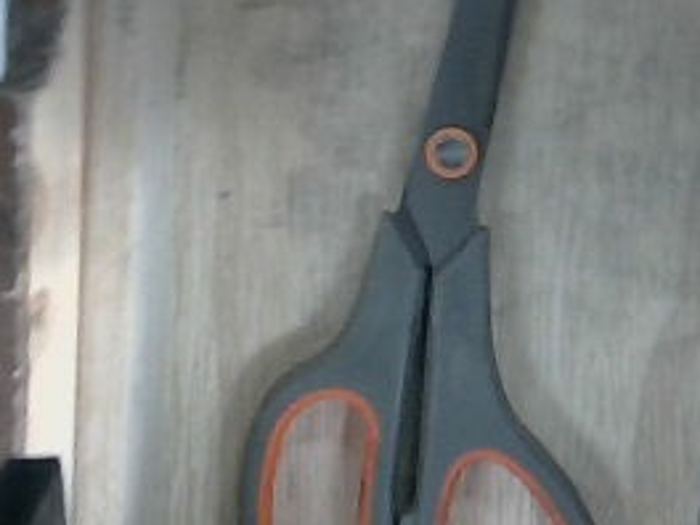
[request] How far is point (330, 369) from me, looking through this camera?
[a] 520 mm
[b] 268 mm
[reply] b
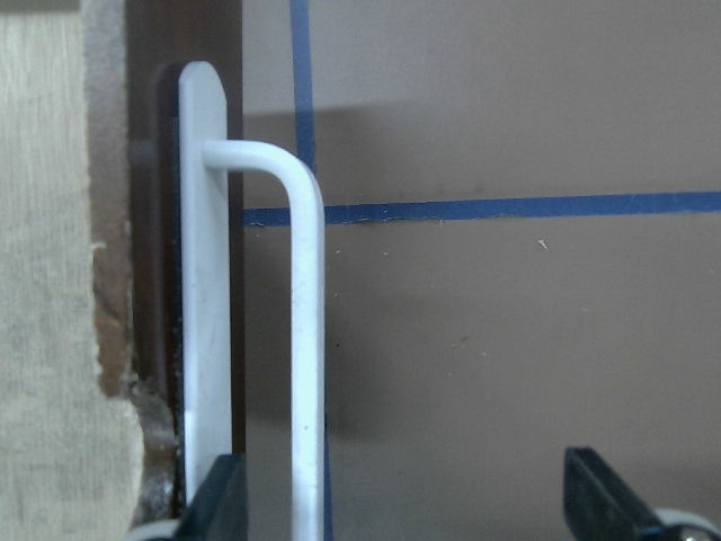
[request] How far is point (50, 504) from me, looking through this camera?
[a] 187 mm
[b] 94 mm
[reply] a
